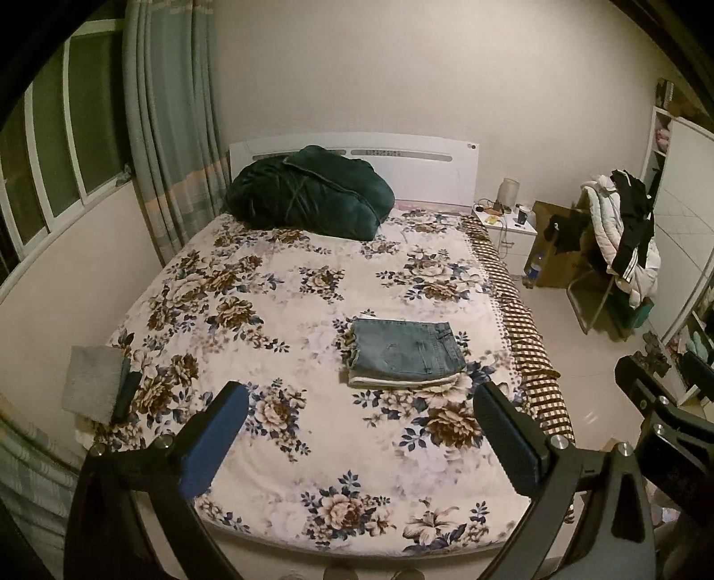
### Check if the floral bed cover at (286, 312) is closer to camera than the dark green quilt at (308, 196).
yes

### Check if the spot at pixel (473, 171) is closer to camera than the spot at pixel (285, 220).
no

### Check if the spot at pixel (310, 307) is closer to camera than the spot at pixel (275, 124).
yes

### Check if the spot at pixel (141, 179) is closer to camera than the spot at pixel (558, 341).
yes

